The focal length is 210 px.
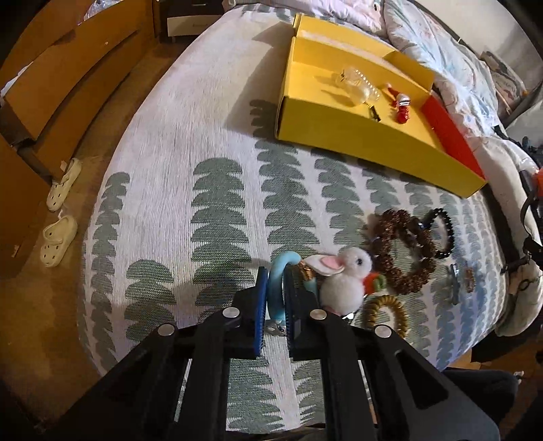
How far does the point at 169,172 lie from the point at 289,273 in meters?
0.151

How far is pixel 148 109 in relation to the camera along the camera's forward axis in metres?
0.221

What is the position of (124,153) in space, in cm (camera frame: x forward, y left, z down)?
(19.6, 17.8, -8.1)

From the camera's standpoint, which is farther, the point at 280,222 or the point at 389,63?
the point at 389,63

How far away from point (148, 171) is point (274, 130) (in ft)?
0.466

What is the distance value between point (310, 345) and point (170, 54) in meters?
1.576

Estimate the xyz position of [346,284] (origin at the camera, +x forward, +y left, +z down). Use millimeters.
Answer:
(143, -54, 46)

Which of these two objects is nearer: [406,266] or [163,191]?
[163,191]

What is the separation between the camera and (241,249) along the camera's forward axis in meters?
0.164

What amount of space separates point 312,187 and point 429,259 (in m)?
0.161

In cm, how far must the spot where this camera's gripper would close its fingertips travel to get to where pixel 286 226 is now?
6.1

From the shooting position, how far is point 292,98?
0.161 m

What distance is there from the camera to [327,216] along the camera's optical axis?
0.643 ft

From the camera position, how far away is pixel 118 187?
0.176m

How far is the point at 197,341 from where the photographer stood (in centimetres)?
5.8

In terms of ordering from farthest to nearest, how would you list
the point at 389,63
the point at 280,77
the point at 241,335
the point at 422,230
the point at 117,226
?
the point at 389,63 → the point at 280,77 → the point at 422,230 → the point at 117,226 → the point at 241,335

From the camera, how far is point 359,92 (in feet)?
0.783

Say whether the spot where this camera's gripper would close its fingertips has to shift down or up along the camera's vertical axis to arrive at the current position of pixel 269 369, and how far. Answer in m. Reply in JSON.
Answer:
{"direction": "down", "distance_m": 0.074}

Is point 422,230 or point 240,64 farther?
point 240,64

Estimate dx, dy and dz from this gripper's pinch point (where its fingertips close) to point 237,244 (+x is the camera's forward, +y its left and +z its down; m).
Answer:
(0.035, 0.028, -0.016)

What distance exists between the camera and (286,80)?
173 mm

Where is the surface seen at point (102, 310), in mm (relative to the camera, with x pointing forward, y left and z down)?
(122, 145, 76)

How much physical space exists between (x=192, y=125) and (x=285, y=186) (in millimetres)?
125

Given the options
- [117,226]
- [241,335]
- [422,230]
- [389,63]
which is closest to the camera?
[241,335]

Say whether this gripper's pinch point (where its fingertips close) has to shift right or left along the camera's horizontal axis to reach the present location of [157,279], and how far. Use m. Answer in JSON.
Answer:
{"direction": "left", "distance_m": 0.087}

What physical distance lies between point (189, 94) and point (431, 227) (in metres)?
0.363

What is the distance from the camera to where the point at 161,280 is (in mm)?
139
